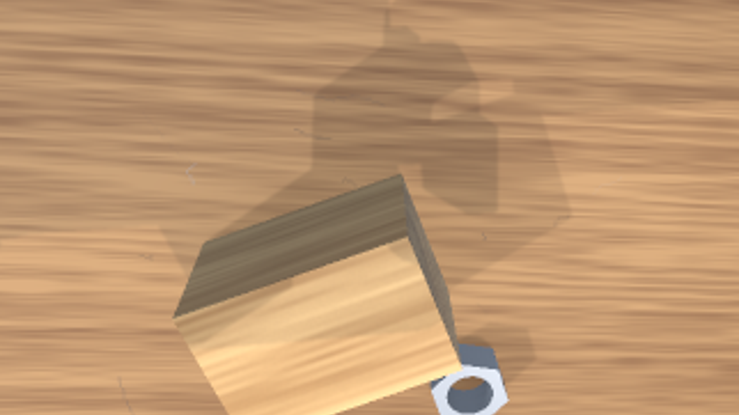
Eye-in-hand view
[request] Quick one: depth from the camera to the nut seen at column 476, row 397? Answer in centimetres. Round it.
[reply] about 19 cm
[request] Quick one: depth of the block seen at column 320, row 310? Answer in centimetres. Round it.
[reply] about 14 cm
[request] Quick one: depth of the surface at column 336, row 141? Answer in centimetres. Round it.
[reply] about 16 cm
